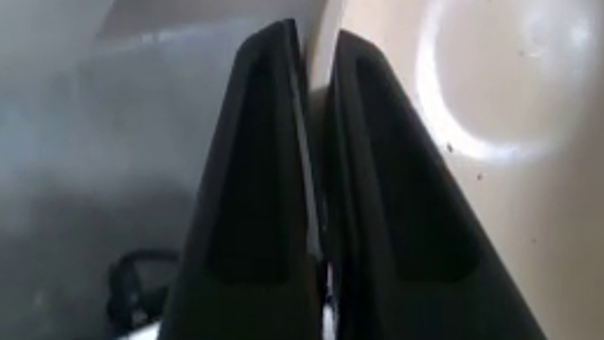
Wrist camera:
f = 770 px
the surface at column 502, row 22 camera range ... 162 mm.
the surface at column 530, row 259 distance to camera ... 172 mm.
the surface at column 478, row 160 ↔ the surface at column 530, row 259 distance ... 24 mm.
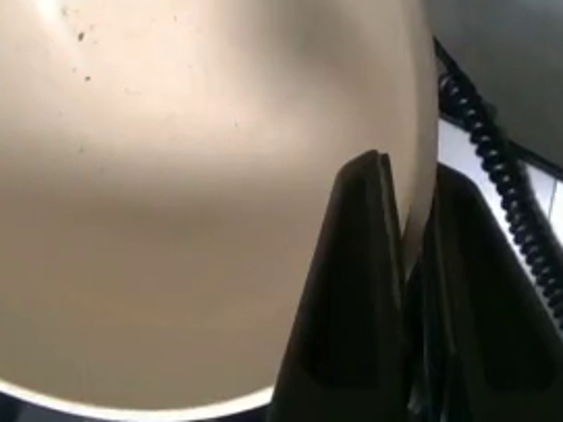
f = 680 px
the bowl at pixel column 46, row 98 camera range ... 207 mm.
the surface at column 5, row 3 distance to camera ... 196 mm.
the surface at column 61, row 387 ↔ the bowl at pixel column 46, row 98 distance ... 83 mm.
